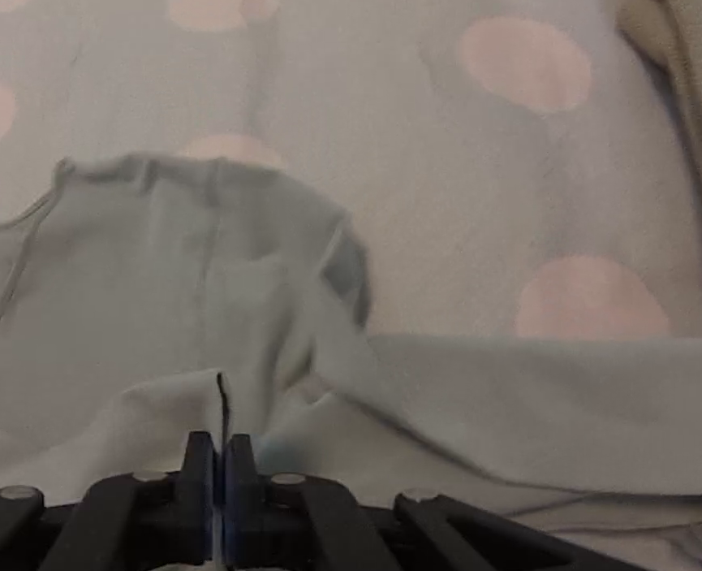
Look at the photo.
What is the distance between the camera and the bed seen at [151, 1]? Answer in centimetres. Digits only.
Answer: 35.3
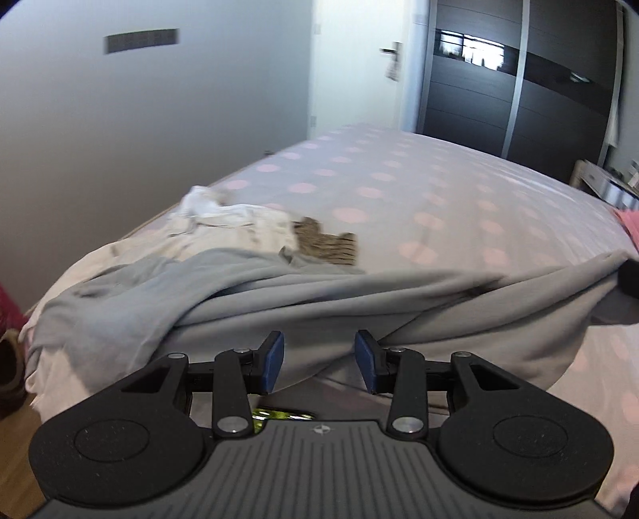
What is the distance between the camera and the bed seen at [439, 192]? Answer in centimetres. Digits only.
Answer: 83.6
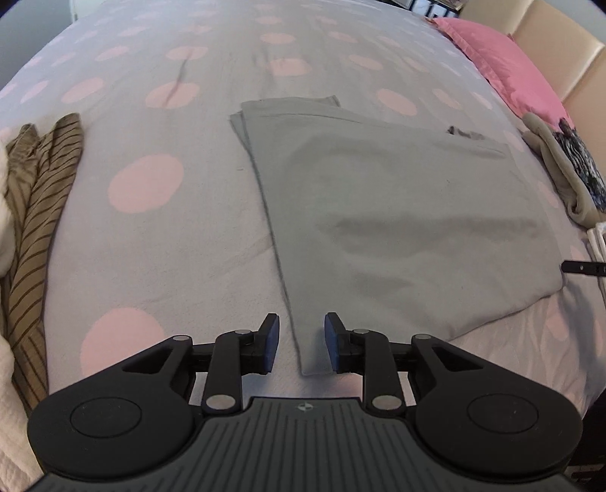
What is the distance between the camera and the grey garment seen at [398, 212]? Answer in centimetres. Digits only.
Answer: 26.4
